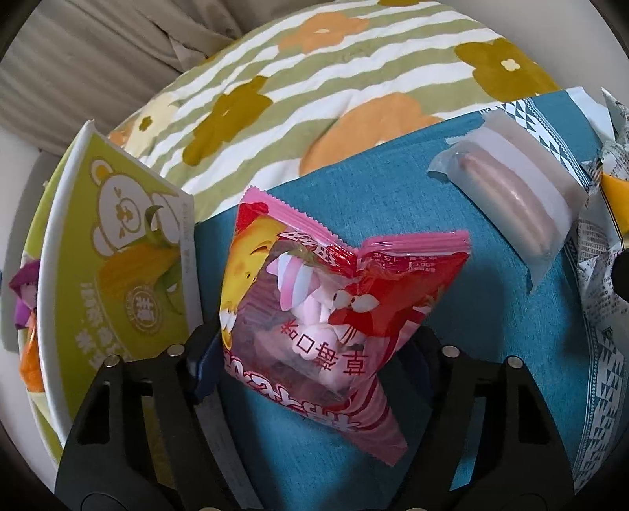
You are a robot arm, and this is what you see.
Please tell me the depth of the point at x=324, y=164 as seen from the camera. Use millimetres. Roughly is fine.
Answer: 406
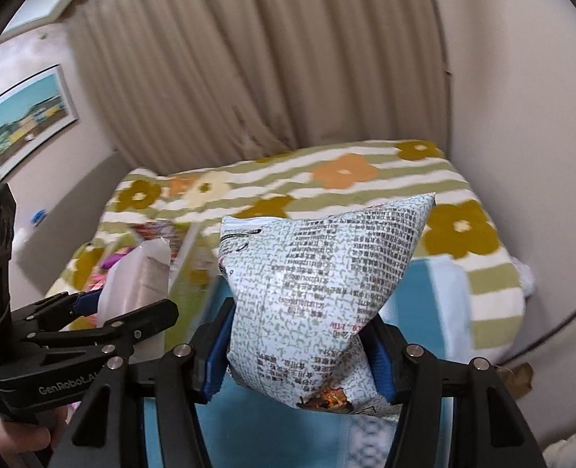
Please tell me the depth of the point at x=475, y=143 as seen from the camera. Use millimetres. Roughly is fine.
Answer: 800
